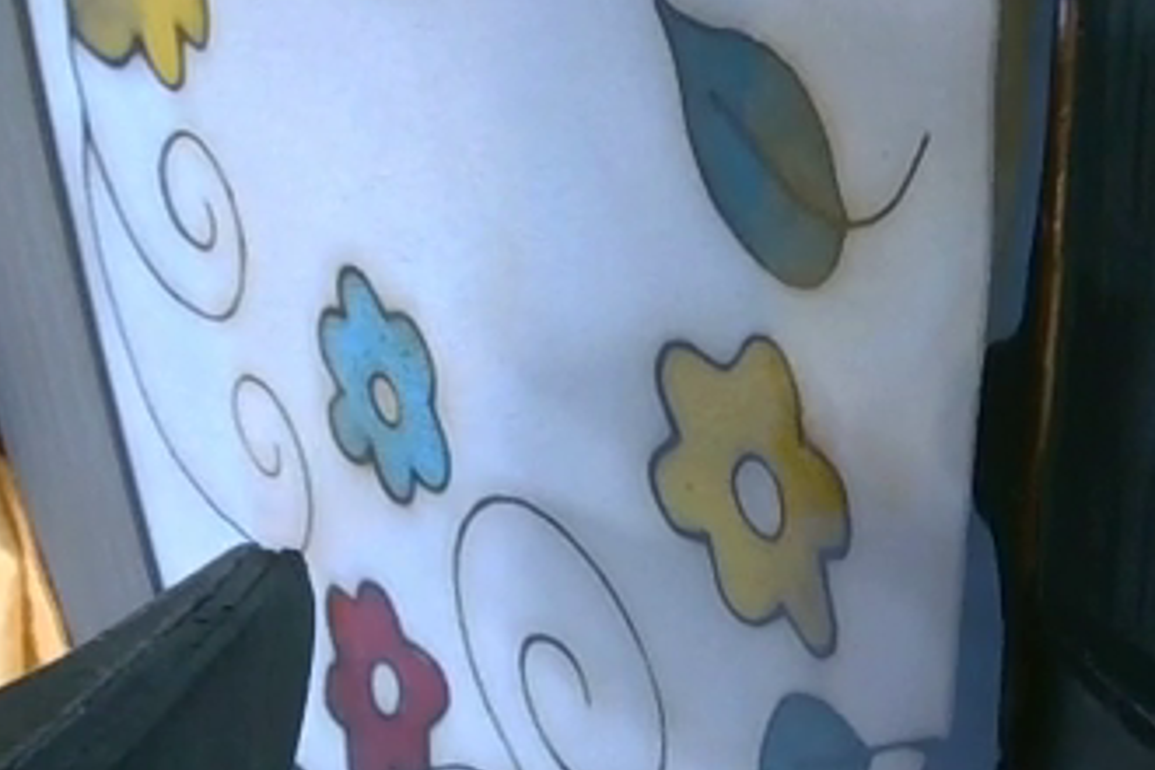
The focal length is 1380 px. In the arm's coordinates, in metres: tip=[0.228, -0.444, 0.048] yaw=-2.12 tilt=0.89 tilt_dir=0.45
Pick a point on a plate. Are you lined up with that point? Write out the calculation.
Plate: pixel (582, 162)
Going straight down, the gripper lands at: (697, 543)
Error right in the picture ≈ -0.018 m
Error up in the picture ≈ 0.041 m
Picture right, in the arm's axes = (cos(yaw), sin(yaw)) = (cos(-2.12), sin(-2.12)) = (-0.522, -0.853)
Picture up, in the arm's axes = (-sin(yaw), cos(yaw)) = (0.853, -0.522)
Move = error right × picture right + error up × picture up = -0.018 × (-0.522, -0.853) + 0.041 × (0.853, -0.522) = (0.044, -0.006) m
Goal = tip + move = (0.228, -0.444) + (0.044, -0.006) = (0.272, -0.450) m
Distance to move = √(0.044² + (-0.006)²) = 0.044 m
Lined up (within 0.02 m)? 0.044 ≥ 0.02, so no
